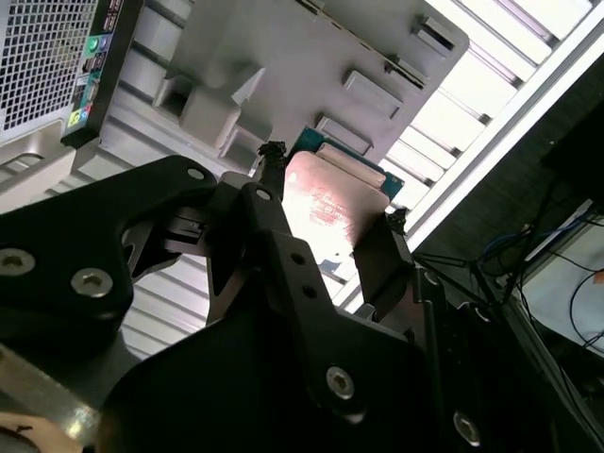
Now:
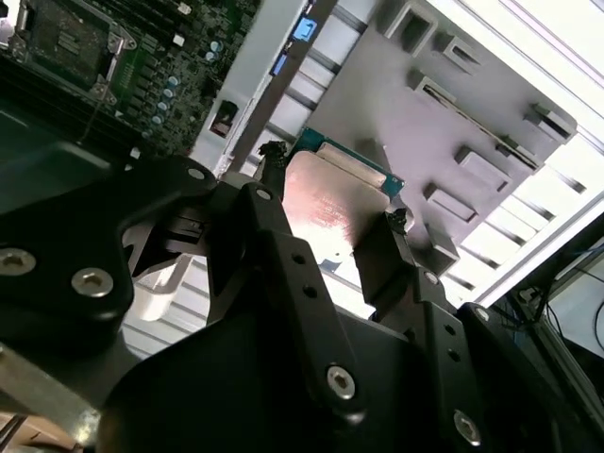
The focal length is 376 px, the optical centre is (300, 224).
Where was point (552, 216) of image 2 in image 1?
[460, 153]
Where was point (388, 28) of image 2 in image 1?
out of view
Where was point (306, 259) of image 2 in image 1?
on the gripper
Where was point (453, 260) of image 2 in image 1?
hidden
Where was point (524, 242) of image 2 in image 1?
[433, 183]
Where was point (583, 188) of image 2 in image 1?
[489, 119]
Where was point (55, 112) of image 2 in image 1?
out of view
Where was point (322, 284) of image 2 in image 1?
on the gripper
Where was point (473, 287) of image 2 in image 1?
hidden
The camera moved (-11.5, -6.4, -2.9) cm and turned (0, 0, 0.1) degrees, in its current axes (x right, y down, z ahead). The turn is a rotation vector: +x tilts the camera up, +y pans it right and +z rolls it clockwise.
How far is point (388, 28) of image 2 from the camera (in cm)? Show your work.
Same point in image 1: out of view, so can't triangulate
Estimated depth ≈ 28.6 cm
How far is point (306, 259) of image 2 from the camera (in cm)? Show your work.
Same point in image 1: it moves with the camera, so can't triangulate
Estimated depth ≈ 8.8 cm
